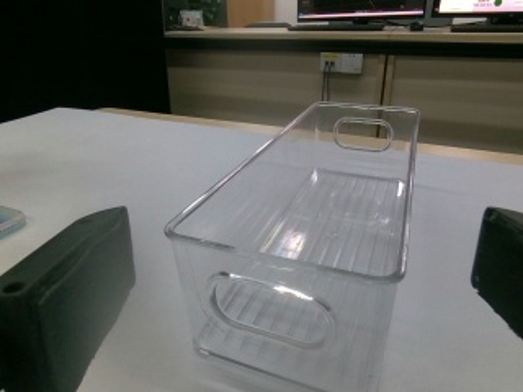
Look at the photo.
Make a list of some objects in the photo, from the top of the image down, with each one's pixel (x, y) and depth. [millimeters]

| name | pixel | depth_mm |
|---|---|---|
| white power outlet | [339, 62] | 1438 |
| clear plastic bin | [290, 267] | 138 |

